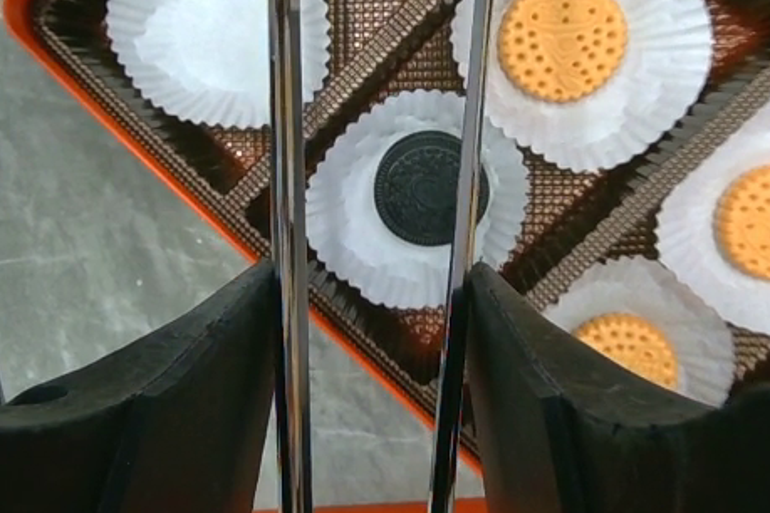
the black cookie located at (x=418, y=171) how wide Looks like 1.3 inches.
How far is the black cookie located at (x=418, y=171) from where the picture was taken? Roughly 10.6 inches.
